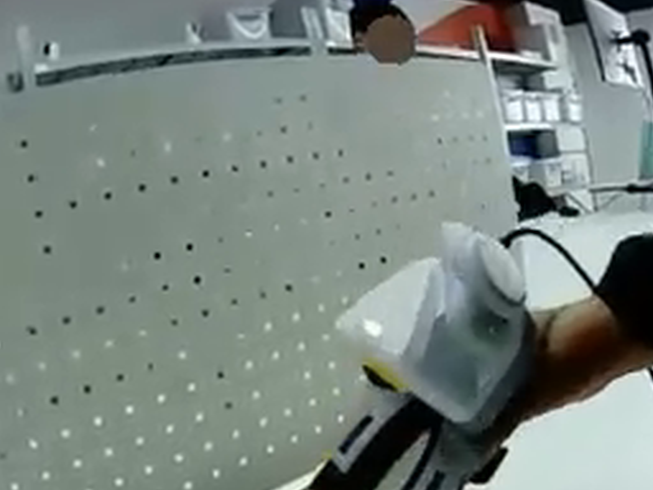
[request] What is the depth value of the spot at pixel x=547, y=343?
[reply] 26.8 centimeters
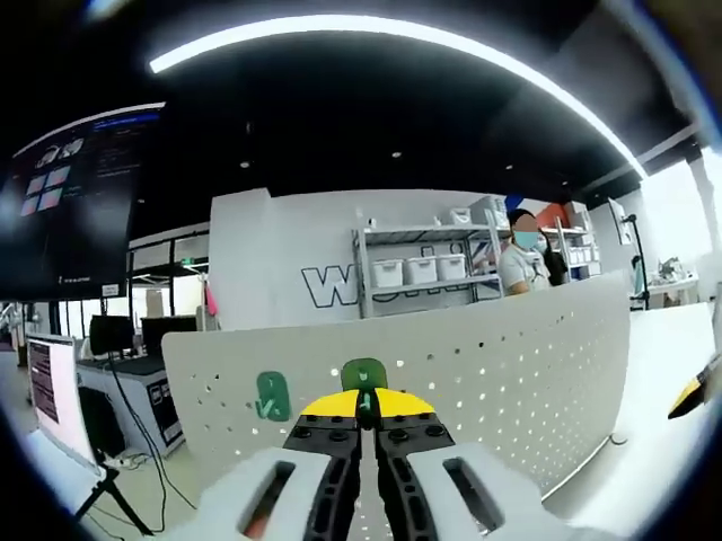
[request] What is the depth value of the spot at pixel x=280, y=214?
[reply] 274.1 centimeters
